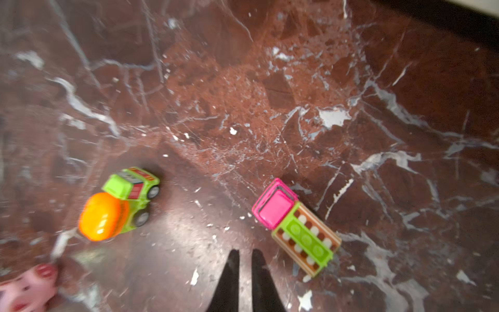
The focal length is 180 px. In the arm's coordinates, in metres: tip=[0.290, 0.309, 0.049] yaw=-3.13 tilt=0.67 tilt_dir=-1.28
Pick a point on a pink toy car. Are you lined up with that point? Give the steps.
Pink toy car: pixel (273, 206)
Where the gripper would land if it went straight down: (252, 237)
Gap right in the image: about 0.017 m
Gap up in the image: about 0.024 m
Image right, in the arm's axes = (cos(yaw), sin(yaw)) = (cos(-3.13), sin(-3.13)) = (-1.000, -0.012)
Image up, in the arm's axes = (-sin(yaw), cos(yaw)) = (0.012, -1.000)
Move = gap right * image right + gap up * image up = 0.017 * (-1.000, -0.012) + 0.024 * (0.012, -1.000) = (-0.017, -0.024) m
Target = tip + move = (0.290, 0.309) + (-0.017, -0.024) = (0.273, 0.285) m
Length of the move = sqrt((-0.017)^2 + (-0.024)^2) = 0.029 m
Lined up (within 0.02 m)? 0.029 >= 0.02, so no
